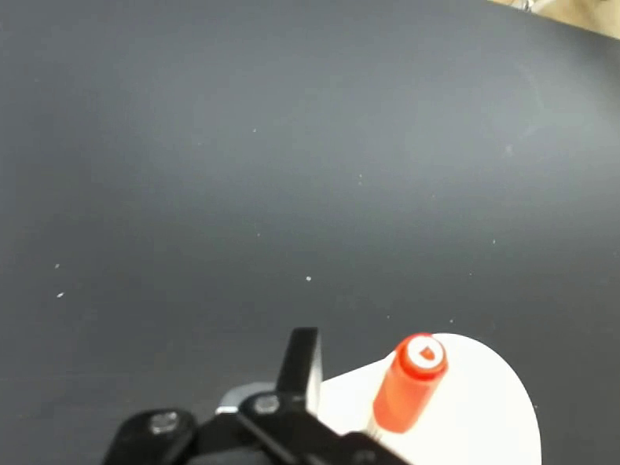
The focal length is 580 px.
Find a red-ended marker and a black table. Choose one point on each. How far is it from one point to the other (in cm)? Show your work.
Red-ended marker: at (406, 389), depth ≈ 18.9 cm
Black table: at (258, 196), depth ≈ 31.0 cm
Difference in the image plane ≈ 11.0 cm
Depth difference = 31.0 - 18.9 = 12.1 cm
Distance = √(difference in the image plane² + depth difference²) = √(11.0² + 12.1²) = 16.4 cm
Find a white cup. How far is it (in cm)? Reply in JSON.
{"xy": [489, 415], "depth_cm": 22.8}
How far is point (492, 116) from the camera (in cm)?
41.5
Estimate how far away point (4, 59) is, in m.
0.259
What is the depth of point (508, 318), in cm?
38.9
